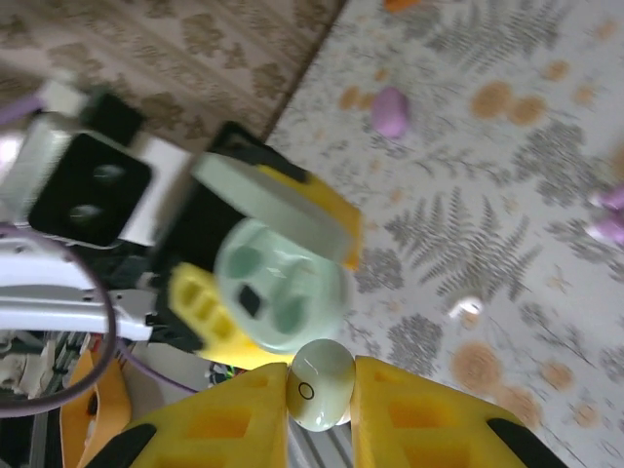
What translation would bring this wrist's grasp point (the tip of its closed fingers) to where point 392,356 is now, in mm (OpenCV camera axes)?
(73, 82, 270)

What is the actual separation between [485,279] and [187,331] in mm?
257

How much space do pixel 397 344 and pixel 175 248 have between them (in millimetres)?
253

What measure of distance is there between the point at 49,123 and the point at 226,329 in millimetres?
98

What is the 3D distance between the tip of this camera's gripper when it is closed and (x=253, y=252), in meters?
0.066

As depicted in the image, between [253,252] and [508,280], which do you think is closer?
[253,252]

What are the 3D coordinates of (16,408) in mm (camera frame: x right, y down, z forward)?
(-131, 77, 165)

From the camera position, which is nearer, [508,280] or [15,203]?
[15,203]

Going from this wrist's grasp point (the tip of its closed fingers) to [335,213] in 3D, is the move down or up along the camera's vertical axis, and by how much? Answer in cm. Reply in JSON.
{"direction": "up", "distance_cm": 4.4}

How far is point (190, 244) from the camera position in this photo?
185 mm

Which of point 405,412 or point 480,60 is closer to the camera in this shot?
point 405,412

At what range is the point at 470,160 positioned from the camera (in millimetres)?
366

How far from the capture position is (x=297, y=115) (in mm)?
623

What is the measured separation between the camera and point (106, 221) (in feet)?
0.499

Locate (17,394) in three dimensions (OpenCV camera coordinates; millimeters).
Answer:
(-895, 483, 1132)

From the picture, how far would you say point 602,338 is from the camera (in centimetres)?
25.3

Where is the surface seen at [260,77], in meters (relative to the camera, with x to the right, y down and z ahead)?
(-0.099, -0.286, 0.695)

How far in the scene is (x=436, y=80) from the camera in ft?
1.407

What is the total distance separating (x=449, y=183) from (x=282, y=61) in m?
0.462

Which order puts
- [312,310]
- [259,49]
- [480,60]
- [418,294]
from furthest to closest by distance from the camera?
[259,49] > [480,60] > [418,294] > [312,310]

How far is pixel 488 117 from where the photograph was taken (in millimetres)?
365

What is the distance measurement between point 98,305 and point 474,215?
37.5cm

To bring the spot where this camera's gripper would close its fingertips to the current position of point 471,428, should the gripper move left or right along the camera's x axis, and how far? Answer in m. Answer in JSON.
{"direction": "right", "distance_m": 0.024}

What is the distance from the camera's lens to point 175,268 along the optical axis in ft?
0.544

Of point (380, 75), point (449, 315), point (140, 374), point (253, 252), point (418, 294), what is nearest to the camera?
point (253, 252)

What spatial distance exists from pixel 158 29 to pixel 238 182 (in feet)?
1.990

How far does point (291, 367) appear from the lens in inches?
3.41
